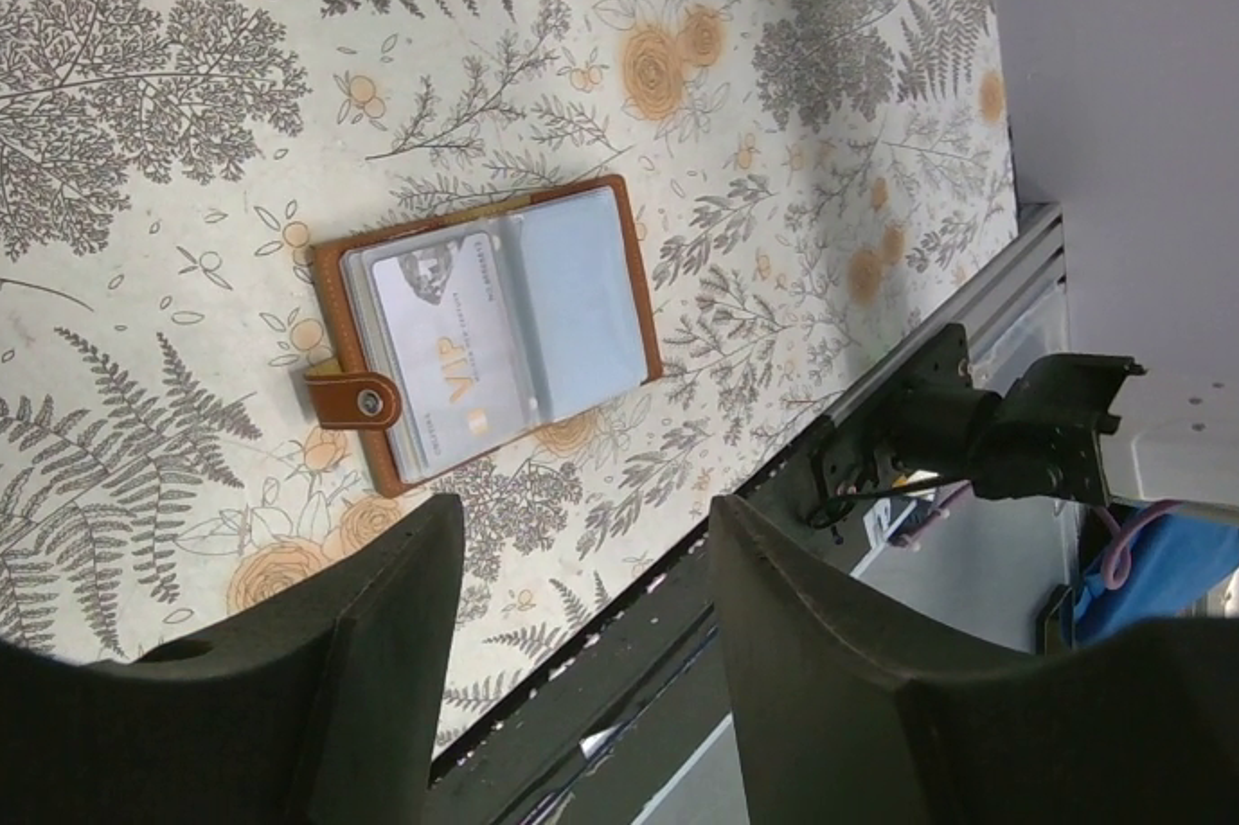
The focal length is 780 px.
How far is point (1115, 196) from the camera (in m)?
0.67
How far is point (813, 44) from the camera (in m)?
0.46
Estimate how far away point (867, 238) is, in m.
0.52
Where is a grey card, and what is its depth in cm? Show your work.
Pixel: (443, 331)
Edges: (426, 247), (481, 453)
Size in the image = √((481 − 426)² + (453 − 247)²) = 213 px
Physical size ≈ 8.8 cm
Distance = focal length × physical size / size in the image = 780 × 8.8 / 213 = 32.2 cm
